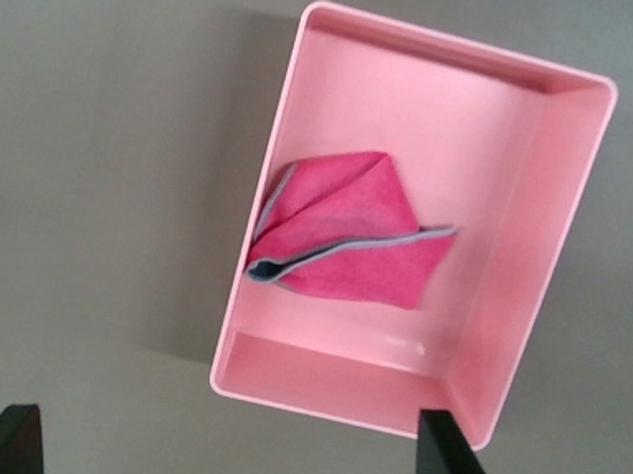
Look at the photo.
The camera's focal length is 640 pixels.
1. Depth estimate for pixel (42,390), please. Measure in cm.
63
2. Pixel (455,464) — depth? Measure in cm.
13
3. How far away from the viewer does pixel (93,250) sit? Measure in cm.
59
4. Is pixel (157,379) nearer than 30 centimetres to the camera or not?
No
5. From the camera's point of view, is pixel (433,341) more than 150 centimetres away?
No
